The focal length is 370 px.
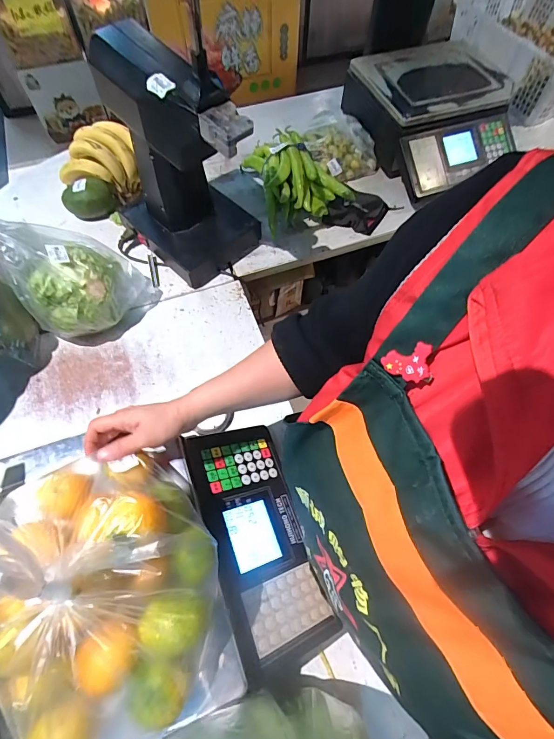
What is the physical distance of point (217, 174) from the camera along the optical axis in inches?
39.34

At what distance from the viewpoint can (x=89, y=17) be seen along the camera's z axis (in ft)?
6.302

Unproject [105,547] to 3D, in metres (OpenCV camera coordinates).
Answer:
(-0.163, 0.169, 0.356)

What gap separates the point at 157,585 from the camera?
36.2cm

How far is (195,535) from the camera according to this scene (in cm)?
40.4

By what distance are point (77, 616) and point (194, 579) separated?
0.356ft

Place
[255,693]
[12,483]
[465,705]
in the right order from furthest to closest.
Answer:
[12,483], [255,693], [465,705]

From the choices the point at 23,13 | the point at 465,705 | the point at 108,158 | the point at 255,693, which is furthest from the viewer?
the point at 23,13

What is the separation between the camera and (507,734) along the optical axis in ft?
0.713

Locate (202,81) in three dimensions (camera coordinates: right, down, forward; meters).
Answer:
(-0.105, -0.408, 0.529)

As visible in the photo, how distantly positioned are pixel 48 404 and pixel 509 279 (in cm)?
75.3

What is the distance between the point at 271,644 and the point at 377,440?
13.57 inches

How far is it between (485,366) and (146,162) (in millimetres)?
758

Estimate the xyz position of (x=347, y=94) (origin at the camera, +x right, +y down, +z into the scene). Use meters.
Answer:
(0.166, -0.649, 0.882)

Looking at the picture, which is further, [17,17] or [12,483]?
[17,17]

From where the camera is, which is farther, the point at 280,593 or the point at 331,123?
the point at 331,123

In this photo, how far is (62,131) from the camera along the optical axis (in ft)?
7.219

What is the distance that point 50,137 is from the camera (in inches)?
88.59

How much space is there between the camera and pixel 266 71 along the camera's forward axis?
6.773 ft

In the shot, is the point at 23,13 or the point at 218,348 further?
the point at 23,13

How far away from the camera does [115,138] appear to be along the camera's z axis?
84.1 cm

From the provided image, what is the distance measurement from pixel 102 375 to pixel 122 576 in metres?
0.462

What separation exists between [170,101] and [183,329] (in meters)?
0.392
